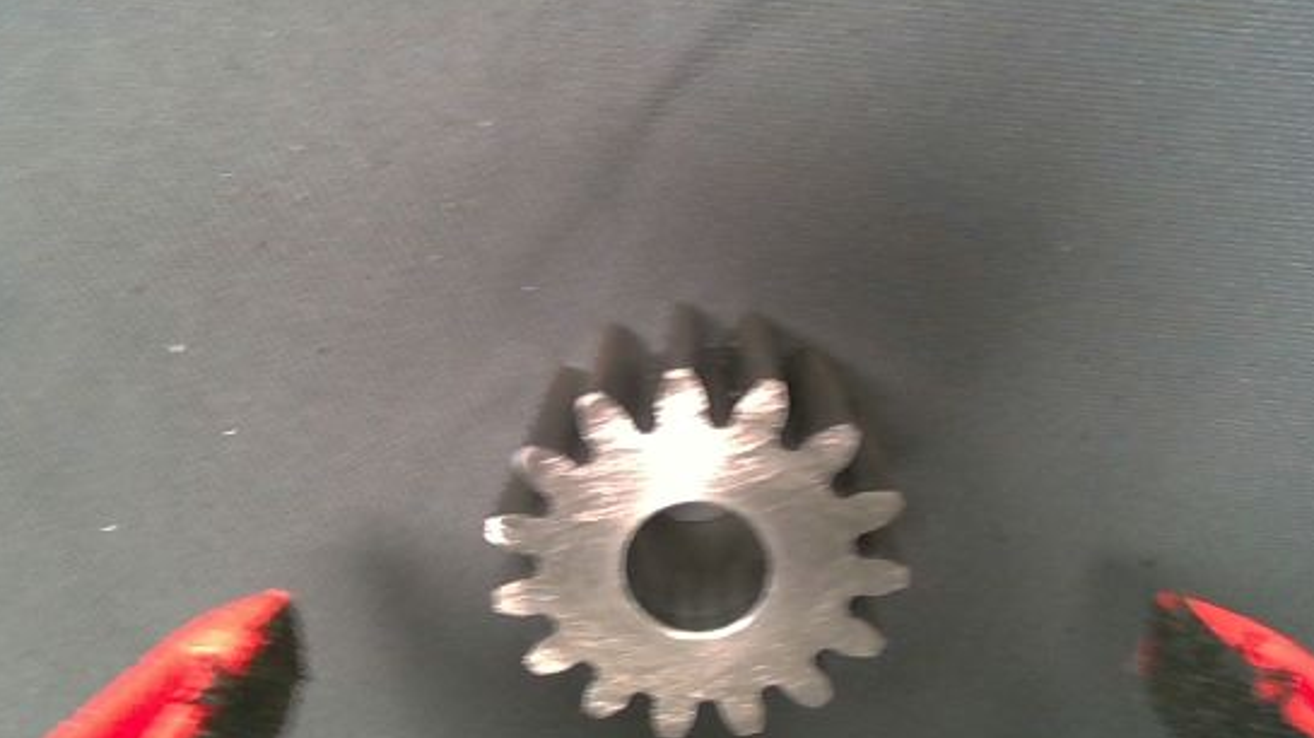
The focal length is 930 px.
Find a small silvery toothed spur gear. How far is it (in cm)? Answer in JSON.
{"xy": [693, 546], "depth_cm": 11.1}
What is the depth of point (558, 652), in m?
0.10
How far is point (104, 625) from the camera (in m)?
0.12
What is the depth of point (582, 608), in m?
0.09
